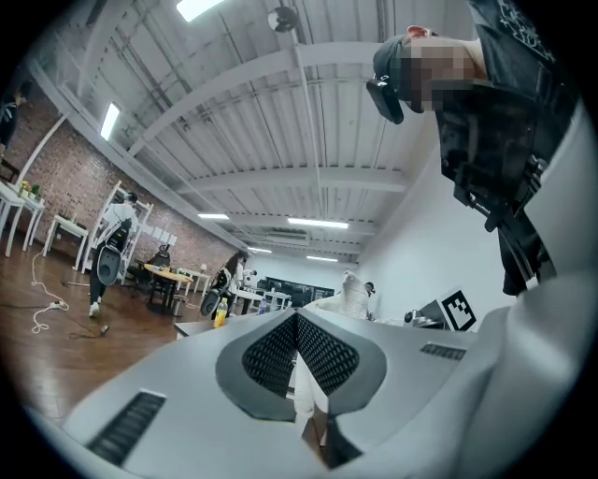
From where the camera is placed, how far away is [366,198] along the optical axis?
2732 mm

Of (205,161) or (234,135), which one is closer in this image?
(234,135)

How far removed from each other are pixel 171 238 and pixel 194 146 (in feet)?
10.45

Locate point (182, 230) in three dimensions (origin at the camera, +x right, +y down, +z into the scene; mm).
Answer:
(-3952, -219, 4075)

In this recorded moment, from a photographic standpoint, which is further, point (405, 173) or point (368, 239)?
point (368, 239)

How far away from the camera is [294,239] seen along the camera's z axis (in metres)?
4.90

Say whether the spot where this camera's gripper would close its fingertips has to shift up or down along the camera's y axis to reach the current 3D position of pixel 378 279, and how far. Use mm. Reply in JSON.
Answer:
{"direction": "down", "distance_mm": 1035}

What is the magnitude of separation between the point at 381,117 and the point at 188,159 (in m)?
3.67

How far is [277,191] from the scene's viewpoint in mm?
3135

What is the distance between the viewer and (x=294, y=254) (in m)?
5.57

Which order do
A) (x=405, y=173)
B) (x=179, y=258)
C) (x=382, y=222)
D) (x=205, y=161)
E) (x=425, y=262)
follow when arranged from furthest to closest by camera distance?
(x=179, y=258) → (x=382, y=222) → (x=205, y=161) → (x=405, y=173) → (x=425, y=262)

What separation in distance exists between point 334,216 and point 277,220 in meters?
1.68

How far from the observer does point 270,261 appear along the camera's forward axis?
566.6cm

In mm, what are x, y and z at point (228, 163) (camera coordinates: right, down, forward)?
(-1378, -1485, 2475)

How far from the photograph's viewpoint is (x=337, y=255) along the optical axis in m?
5.21

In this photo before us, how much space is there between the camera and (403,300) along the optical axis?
1990mm

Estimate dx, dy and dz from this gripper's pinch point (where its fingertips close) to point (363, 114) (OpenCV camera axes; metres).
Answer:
(0.816, -1.562, 1.196)

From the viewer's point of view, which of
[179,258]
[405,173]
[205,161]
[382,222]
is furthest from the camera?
[179,258]

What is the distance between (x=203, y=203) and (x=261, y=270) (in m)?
3.36

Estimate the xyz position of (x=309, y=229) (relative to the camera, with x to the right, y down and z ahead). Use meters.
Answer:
(0.409, -0.235, 4.486)

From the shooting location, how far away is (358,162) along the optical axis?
2.00m

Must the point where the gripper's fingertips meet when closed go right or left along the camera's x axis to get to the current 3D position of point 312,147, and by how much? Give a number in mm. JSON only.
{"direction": "right", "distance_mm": 228}

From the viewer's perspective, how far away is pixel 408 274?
1.97 metres

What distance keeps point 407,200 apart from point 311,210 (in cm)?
221.3

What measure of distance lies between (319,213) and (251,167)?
6.670 feet

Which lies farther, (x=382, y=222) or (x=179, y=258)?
(x=179, y=258)

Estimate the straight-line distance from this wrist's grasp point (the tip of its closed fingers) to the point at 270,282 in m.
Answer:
6.02
